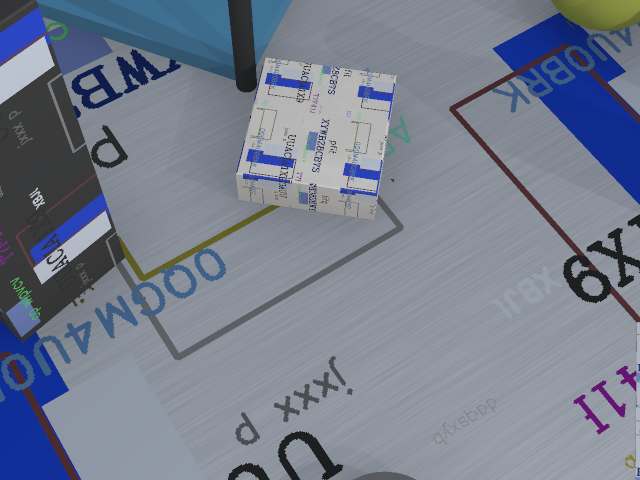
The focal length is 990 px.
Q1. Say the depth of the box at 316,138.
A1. 54.4 cm

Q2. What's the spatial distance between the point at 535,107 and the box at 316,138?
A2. 14.1 cm

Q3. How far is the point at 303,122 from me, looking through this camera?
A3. 54.9 cm

